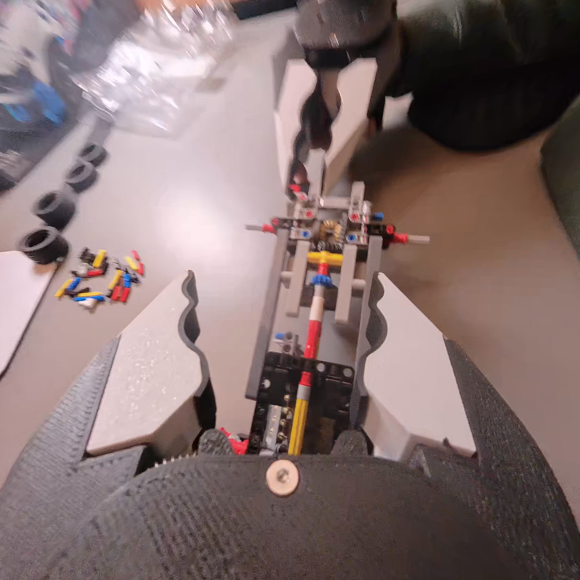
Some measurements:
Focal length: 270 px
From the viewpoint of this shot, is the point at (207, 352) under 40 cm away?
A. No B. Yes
B
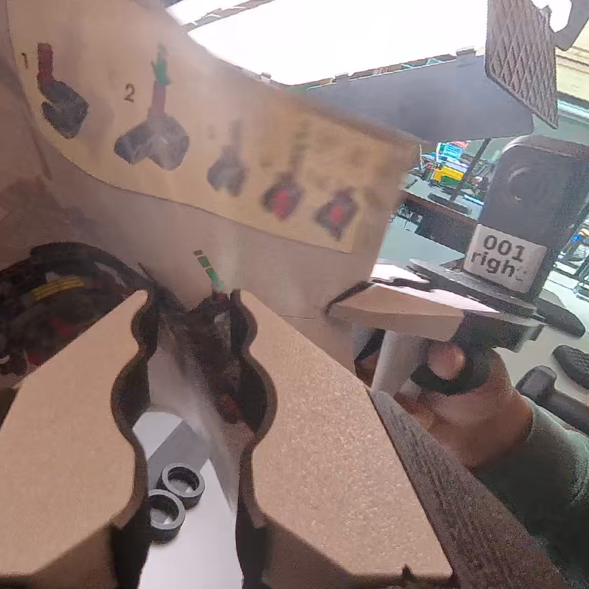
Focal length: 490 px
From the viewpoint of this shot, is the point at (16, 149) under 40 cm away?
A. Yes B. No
A
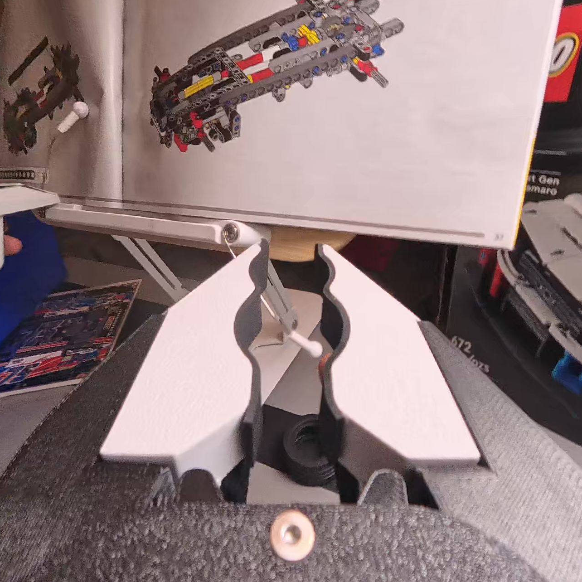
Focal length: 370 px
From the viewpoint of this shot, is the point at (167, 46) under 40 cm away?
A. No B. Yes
B
